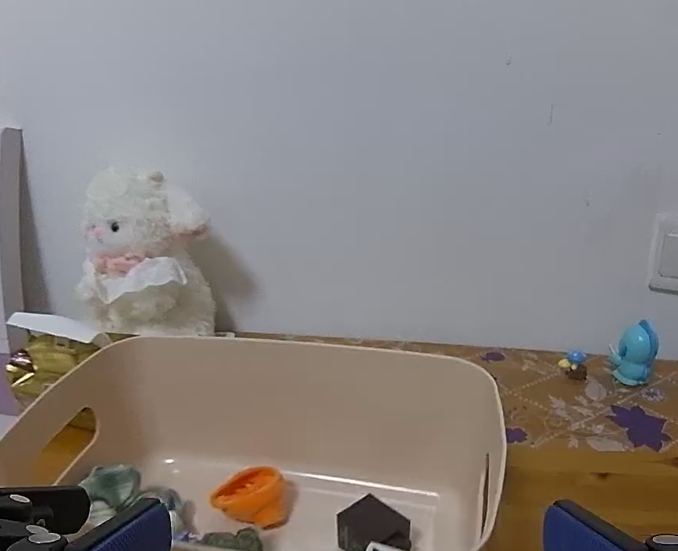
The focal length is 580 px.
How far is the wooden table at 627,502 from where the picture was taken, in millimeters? 400
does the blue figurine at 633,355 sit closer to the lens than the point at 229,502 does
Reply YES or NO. NO.
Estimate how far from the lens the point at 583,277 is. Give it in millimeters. 627
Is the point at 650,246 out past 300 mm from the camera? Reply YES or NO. YES.
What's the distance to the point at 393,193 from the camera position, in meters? 0.638
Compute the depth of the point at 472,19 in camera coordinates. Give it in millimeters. 559
